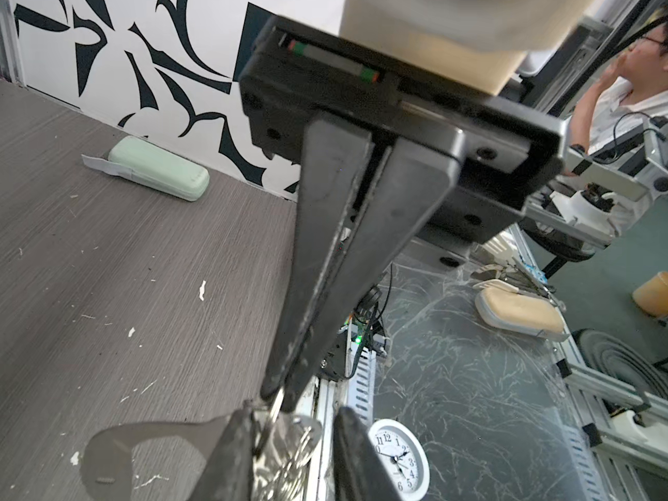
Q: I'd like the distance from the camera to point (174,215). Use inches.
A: Around 22.7 inches.
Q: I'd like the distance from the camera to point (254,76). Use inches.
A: Around 3.9 inches.
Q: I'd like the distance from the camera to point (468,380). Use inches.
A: Around 23.9 inches.
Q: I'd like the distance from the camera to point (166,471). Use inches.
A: Around 13.9 inches.
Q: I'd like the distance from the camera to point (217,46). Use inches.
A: Around 24.1 inches.
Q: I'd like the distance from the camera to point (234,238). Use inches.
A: Around 23.7 inches.
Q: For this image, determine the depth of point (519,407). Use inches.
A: Around 24.2 inches.
